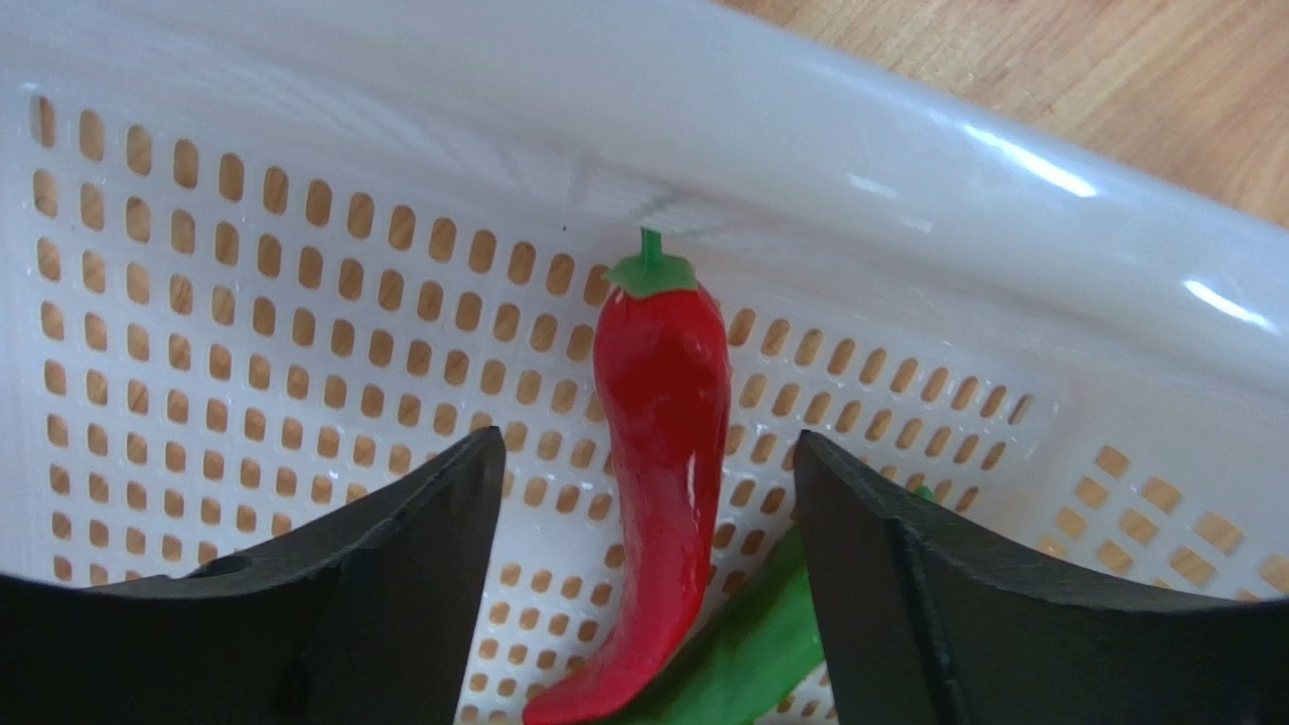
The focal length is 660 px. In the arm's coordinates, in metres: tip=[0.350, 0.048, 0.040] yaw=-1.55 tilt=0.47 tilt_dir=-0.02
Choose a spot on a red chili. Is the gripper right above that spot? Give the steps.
Red chili: at (658, 439)
Where the gripper would land: (650, 452)
Gap right in the image: about 0.001 m
Gap up in the image: about 0.008 m
Image right, in the arm's axes = (cos(yaw), sin(yaw)) = (cos(-1.55), sin(-1.55)) = (0.021, -1.000)
Image up, in the arm's axes = (-sin(yaw), cos(yaw)) = (1.000, 0.021)
Move = gap right * image right + gap up * image up = 0.001 * (0.021, -1.000) + 0.008 * (1.000, 0.021) = (0.008, -0.001) m
Target = tip + move = (0.350, 0.048) + (0.008, -0.001) = (0.358, 0.047) m
Length of the move = sqrt(0.008^2 + (-0.001)^2) = 0.008 m
Lined up (within 0.02 m)? 0.008 < 0.02, so yes
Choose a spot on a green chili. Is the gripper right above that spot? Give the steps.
Green chili: at (748, 658)
Where the gripper would land: (650, 452)
Gap right in the image: about 0.028 m
Gap up in the image: about -0.074 m
Image right, in the arm's axes = (cos(yaw), sin(yaw)) = (cos(-1.55), sin(-1.55)) = (0.021, -1.000)
Image up, in the arm's axes = (-sin(yaw), cos(yaw)) = (1.000, 0.021)
Move = gap right * image right + gap up * image up = 0.028 * (0.021, -1.000) + (-0.074) * (1.000, 0.021) = (-0.073, -0.030) m
Target = tip + move = (0.350, 0.048) + (-0.073, -0.030) = (0.277, 0.018) m
Length of the move = sqrt((-0.073)^2 + (-0.030)^2) = 0.079 m
Lined up (within 0.02 m)? 0.079 >= 0.02, so no
